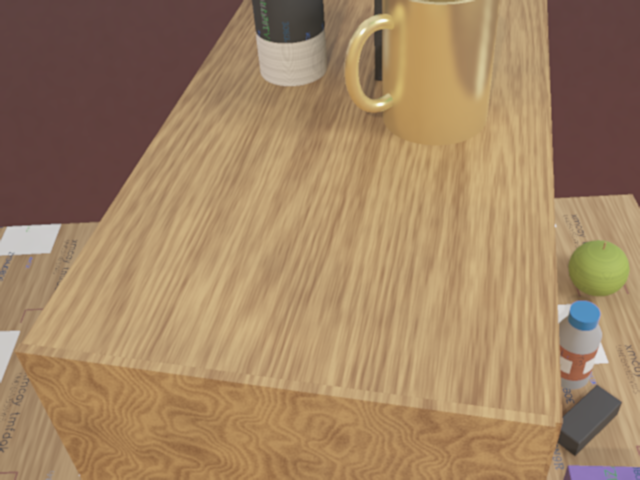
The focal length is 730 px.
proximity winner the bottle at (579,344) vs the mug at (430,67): The mug
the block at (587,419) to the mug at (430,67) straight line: 16.6 inches
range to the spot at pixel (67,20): 127.0 inches
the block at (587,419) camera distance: 29.2 inches
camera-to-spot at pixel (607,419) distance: 29.5 inches
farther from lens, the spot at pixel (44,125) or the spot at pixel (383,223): The spot at pixel (44,125)
